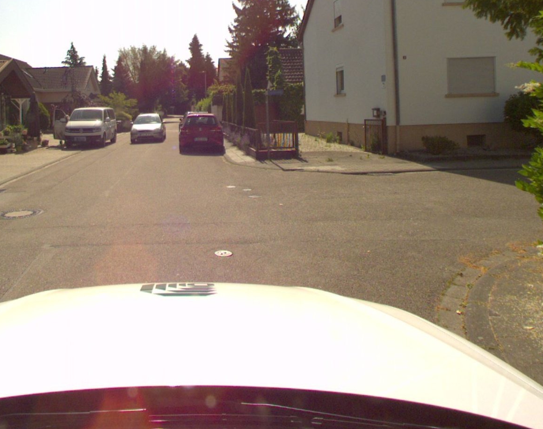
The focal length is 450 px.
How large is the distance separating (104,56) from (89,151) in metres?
42.4

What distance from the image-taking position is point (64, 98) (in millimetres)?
34942

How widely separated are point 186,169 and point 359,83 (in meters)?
7.97

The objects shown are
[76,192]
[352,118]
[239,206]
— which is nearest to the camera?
[239,206]

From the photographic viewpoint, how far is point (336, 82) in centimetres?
1908

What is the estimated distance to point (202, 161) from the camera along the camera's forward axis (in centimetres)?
1404

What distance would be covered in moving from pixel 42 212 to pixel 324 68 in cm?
1606

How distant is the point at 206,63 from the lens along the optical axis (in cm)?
6452

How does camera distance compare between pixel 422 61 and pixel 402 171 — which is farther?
pixel 422 61

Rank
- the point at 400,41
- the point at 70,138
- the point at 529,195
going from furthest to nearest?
the point at 70,138 → the point at 400,41 → the point at 529,195

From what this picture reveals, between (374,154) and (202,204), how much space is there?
8891 millimetres

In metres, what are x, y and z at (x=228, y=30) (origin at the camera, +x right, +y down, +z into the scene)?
(-5.27, -22.91, 55.22)

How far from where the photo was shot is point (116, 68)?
178 feet

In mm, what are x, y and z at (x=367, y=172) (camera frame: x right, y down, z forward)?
(2253, -1088, 12041)

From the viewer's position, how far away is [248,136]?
1613cm

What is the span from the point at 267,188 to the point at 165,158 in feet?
22.1

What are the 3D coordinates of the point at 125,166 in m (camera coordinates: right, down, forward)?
(-4.28, -1.29, 12.78)

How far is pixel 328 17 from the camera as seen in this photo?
1921 centimetres

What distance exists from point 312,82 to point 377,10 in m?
7.93

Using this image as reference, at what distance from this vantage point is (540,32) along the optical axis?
289cm

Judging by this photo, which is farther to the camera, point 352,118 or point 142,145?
point 142,145

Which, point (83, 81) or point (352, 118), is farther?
point (83, 81)

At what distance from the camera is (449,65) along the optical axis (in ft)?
48.9
